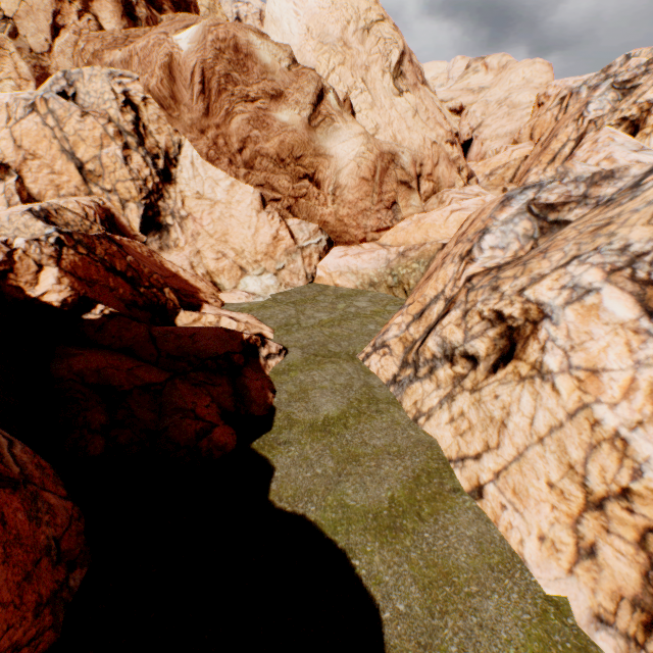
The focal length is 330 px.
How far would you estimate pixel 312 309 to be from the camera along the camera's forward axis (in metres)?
17.1

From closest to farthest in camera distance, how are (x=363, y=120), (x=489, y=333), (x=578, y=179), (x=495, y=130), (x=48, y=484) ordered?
1. (x=48, y=484)
2. (x=489, y=333)
3. (x=578, y=179)
4. (x=363, y=120)
5. (x=495, y=130)

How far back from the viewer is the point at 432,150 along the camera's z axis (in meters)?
25.7

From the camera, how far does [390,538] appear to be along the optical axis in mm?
6547

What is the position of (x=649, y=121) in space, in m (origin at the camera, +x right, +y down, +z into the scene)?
(21.00, -13.30, 21.23)

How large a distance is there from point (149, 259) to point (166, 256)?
286 centimetres

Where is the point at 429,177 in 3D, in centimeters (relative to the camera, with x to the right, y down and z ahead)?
(810, -1180, 2578)

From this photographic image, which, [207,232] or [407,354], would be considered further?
[207,232]

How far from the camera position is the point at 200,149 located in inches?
787

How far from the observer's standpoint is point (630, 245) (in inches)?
245

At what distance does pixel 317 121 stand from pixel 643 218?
18.9 meters

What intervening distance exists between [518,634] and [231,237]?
19881 mm

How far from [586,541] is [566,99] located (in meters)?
50.9

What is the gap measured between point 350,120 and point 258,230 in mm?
9288

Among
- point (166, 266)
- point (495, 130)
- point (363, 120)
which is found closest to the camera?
point (166, 266)

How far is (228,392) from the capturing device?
1006cm

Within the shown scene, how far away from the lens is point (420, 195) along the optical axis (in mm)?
26031

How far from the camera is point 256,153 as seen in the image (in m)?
20.0

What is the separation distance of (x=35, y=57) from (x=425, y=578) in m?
35.0

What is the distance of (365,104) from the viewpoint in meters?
24.6

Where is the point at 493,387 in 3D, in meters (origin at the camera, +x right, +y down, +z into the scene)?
(3.88, 1.41, 7.60)

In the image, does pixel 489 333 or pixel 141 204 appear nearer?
pixel 489 333
